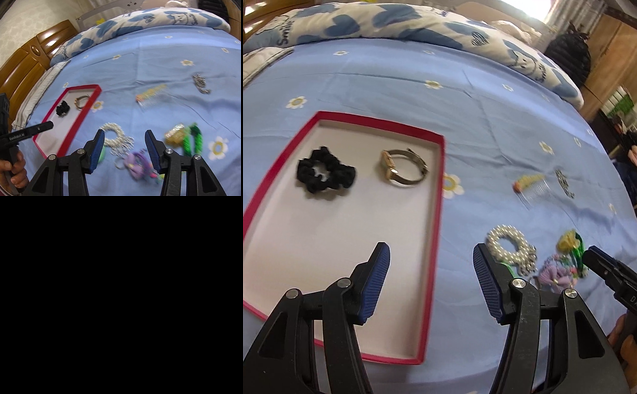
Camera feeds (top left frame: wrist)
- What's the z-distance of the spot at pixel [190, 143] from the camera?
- It's roughly 0.137 meters from the lens.
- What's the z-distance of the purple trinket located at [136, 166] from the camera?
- It's roughly 0.131 meters from the lens.
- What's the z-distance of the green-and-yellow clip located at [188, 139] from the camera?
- It's roughly 0.137 meters from the lens.
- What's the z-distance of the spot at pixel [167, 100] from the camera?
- It's roughly 0.220 meters from the lens.
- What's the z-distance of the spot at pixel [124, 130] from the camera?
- It's roughly 0.211 meters from the lens.
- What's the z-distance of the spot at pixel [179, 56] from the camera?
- It's roughly 0.323 meters from the lens.
